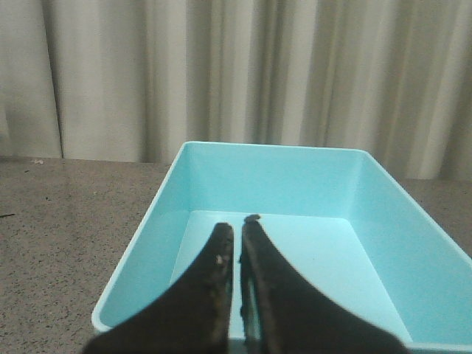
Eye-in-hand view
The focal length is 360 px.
<question>How far off are the gripper fingertips from the blue box at pixel (338, 217)? Roughly is fine.</question>
<answer>0.41 metres.</answer>
